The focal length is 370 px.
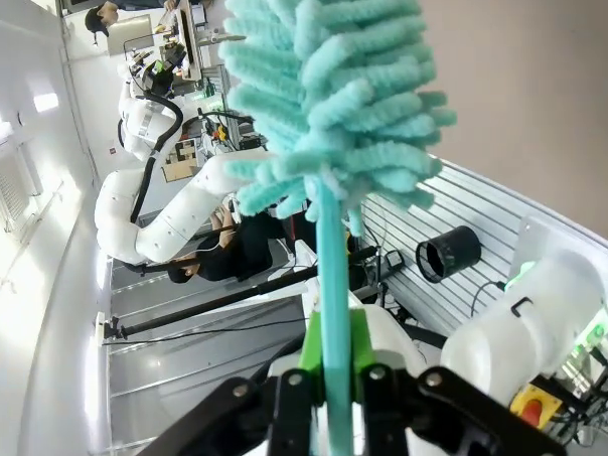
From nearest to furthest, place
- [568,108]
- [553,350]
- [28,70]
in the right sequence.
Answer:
[568,108], [553,350], [28,70]

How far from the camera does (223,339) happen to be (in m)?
3.55

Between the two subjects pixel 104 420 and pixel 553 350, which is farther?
pixel 104 420

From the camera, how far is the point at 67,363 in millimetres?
2506

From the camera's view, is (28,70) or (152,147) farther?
(28,70)

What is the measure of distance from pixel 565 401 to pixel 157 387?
3339 millimetres

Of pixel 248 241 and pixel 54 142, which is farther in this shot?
pixel 54 142

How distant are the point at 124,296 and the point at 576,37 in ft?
15.20

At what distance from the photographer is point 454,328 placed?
731 mm

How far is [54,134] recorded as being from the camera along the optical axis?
145.28 inches

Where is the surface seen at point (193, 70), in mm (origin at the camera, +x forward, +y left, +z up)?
(2015, 660, 955)

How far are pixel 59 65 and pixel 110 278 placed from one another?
324.7 centimetres

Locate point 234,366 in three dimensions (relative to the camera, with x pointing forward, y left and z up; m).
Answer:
(3.284, 0.661, -1.326)

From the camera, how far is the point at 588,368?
362mm

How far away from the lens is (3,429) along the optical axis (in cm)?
129.0

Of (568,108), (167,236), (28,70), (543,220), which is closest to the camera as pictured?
(568,108)

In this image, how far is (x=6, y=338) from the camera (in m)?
1.71

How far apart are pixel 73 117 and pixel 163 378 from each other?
13.617 feet

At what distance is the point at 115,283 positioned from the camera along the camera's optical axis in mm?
4290

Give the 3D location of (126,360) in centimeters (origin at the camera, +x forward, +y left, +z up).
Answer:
(322.3, 177.9, -133.6)

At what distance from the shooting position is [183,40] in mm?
1995

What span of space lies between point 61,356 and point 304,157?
10.712 ft

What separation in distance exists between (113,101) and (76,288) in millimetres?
3253
